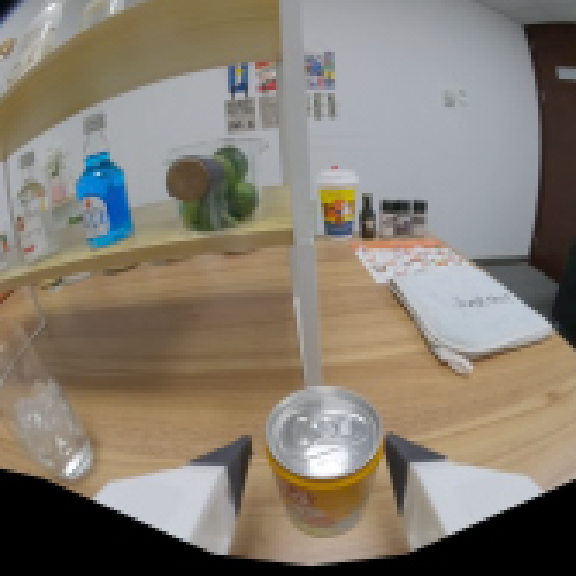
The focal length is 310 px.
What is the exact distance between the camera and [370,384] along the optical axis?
26.4cm

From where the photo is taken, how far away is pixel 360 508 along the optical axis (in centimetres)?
12.8

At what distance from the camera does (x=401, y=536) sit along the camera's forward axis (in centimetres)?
13.0

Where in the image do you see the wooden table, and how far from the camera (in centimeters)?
(184, 339), 35.4 centimeters

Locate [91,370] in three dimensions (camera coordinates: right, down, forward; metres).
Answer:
(-0.245, 0.099, 0.303)

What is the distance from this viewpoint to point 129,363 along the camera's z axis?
12.43 inches

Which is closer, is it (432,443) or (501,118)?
(432,443)

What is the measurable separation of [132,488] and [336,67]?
2.138m

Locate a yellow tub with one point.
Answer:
(336,205)

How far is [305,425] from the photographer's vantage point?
0.124 m

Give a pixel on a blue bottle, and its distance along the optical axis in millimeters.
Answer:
(101,191), 168 millimeters

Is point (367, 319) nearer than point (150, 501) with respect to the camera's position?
No

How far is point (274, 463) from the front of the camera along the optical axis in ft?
0.373

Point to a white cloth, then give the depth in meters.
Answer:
(467, 319), 0.306 meters

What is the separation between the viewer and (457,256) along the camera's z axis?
518 millimetres

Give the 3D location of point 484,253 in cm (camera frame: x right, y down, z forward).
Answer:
(168.2, -31.0, 219.0)

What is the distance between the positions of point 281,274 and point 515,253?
2723 millimetres

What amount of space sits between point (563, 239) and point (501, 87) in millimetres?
1392

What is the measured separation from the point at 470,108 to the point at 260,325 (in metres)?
2.343

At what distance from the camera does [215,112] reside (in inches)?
65.21

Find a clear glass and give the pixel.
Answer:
(46, 415)

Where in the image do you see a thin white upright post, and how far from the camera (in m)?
[298,167], 0.151 m

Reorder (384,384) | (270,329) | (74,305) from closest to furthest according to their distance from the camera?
(384,384)
(270,329)
(74,305)
